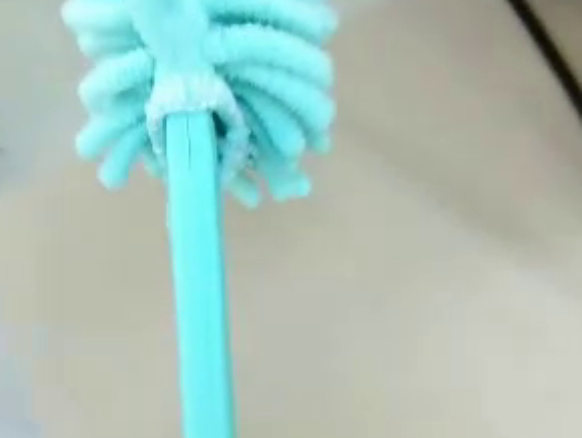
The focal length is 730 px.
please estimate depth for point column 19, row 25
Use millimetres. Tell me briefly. Roughly 1530 mm from the viewpoint.
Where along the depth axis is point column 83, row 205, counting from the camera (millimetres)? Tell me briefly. Depth: 462 mm.
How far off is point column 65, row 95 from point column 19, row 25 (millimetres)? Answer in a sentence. My estimate is 232 mm.
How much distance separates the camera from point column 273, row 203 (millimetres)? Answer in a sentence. It's roughly 442 mm from the lens.
